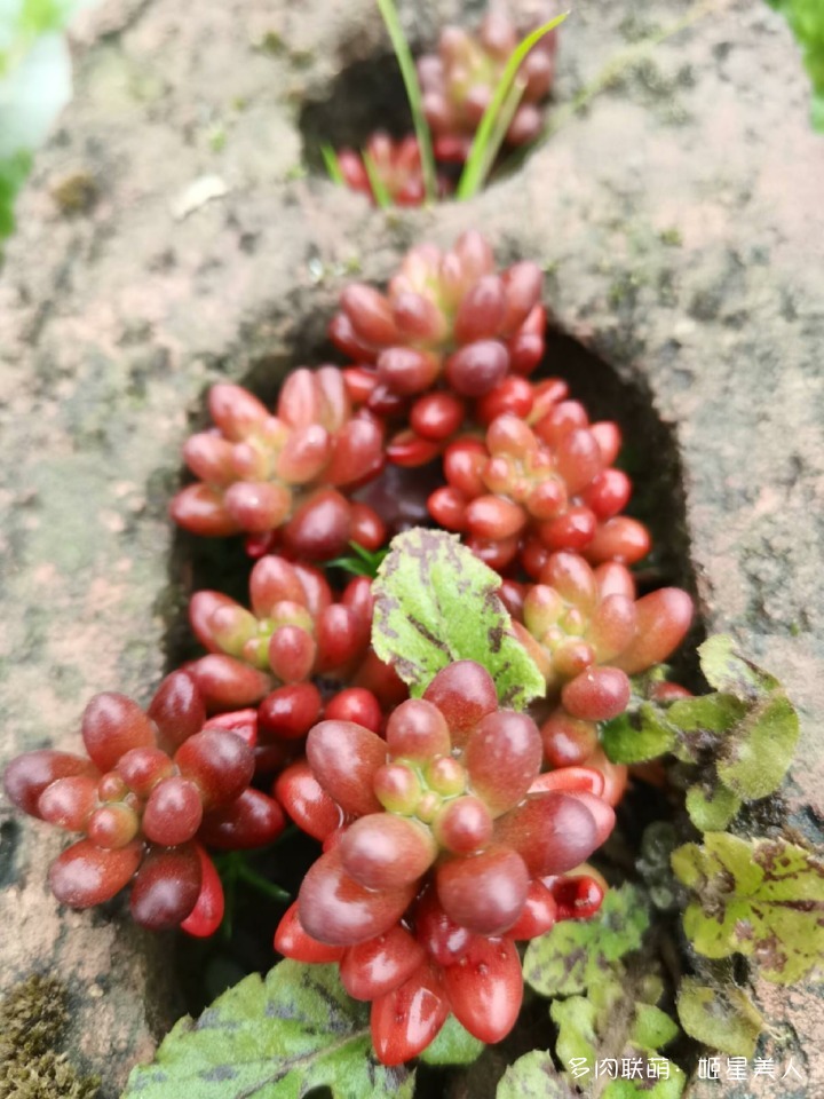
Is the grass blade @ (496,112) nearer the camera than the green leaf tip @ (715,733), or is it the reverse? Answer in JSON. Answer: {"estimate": "green leaf tip"}
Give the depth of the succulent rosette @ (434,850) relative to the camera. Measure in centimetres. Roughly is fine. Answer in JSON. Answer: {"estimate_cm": 11}
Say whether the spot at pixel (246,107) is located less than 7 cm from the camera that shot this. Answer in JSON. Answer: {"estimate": false}
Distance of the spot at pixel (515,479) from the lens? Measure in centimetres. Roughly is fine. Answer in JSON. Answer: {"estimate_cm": 14}
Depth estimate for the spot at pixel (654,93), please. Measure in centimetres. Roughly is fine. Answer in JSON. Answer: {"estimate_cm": 17}
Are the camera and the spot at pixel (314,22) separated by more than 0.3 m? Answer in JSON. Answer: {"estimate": false}
